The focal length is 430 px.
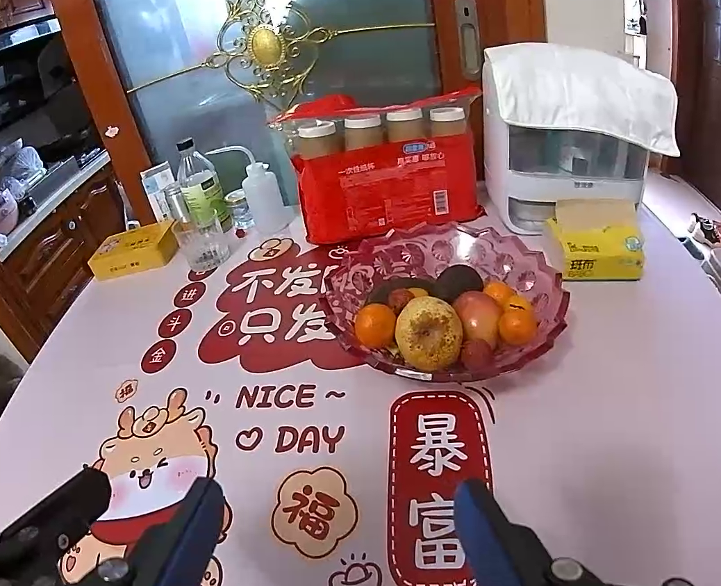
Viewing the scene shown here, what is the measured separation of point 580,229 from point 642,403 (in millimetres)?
256

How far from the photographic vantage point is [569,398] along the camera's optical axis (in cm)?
39.3

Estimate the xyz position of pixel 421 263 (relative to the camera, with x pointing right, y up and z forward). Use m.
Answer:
(0.080, 0.040, 0.552)

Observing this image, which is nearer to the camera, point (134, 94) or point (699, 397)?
point (699, 397)

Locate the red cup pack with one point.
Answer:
[385,193]

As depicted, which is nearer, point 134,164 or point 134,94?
point 134,94

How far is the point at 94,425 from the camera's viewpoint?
446mm

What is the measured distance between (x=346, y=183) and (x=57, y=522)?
0.57 meters

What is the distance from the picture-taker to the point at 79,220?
151.4 cm

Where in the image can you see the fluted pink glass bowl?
(538, 311)

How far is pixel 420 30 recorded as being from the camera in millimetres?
635

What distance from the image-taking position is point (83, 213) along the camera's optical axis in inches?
60.78

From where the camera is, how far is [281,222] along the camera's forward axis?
2.442ft

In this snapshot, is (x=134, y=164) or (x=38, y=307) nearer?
(x=134, y=164)

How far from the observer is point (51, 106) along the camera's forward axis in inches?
69.01

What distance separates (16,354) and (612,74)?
5.909 feet

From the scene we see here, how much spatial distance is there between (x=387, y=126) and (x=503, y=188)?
19.0cm

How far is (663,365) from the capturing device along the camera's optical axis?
40.4 cm

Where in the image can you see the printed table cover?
(649, 485)

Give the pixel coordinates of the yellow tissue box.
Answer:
[597,249]

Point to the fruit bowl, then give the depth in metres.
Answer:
[444,311], 0.391 metres

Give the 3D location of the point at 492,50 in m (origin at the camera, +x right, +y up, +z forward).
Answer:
(0.188, 0.354, 0.517)

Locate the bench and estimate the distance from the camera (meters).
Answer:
[649, 450], 0.329 meters
